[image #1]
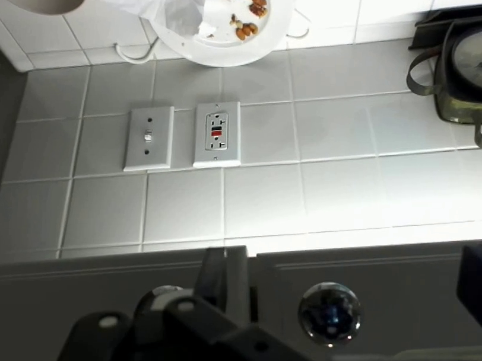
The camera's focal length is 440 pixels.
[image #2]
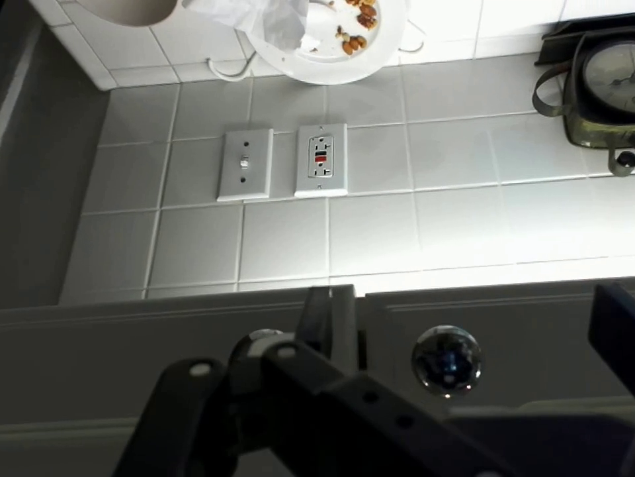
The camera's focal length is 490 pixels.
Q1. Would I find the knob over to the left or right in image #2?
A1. Right

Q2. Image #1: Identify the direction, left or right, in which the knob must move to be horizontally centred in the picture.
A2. Left

